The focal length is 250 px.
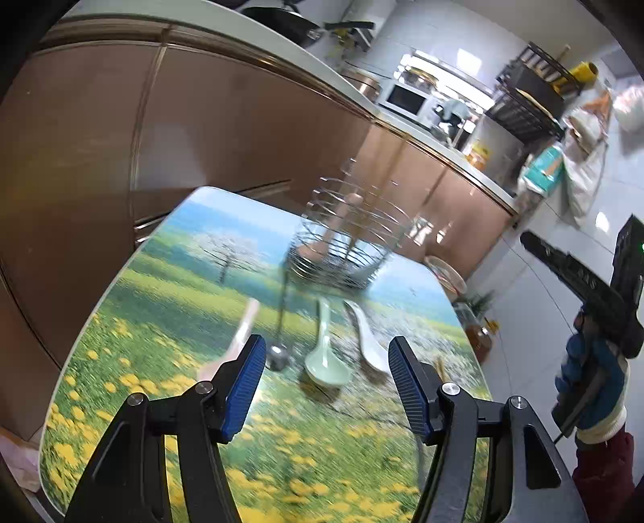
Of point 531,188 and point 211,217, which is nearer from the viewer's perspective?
point 211,217

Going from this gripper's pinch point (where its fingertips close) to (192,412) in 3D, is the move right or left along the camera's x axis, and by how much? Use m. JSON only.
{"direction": "left", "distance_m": 0.040}

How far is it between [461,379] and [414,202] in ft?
3.435

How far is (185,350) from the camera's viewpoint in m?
0.205

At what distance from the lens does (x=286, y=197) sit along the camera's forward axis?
32.27 inches

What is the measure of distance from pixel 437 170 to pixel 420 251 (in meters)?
0.452

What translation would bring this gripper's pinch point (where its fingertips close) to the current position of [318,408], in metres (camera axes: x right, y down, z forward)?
(-0.009, 0.100, 0.092)

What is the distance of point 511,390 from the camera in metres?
0.617

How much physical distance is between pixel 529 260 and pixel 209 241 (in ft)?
4.176

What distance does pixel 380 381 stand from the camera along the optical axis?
28.0 centimetres

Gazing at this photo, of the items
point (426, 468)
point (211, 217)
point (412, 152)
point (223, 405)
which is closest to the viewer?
point (223, 405)

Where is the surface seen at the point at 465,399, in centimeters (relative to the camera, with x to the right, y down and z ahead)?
(4.7, 4.2, 6.7)

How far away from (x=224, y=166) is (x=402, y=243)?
107.6cm

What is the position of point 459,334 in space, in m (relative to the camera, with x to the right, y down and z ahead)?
(0.269, 0.121, 0.441)

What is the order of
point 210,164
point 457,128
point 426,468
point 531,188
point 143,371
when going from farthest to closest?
point 457,128, point 531,188, point 210,164, point 426,468, point 143,371

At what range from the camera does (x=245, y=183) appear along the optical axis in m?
0.568

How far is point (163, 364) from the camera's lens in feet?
0.596

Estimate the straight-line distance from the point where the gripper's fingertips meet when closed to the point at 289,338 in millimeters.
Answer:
155

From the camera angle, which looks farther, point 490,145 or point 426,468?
point 490,145

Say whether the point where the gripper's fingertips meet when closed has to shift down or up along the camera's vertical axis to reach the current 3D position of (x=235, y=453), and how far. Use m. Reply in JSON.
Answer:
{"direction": "down", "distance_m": 0.114}

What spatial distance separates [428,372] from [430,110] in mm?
1778

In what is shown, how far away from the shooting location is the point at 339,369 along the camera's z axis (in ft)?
0.834

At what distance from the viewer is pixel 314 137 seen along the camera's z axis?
70.8 cm

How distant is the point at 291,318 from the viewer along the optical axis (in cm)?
29.9

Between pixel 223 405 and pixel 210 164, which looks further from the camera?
pixel 210 164

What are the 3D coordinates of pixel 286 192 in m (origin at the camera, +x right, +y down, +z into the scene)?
(-0.136, -0.278, 0.804)

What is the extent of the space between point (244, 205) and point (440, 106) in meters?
1.366
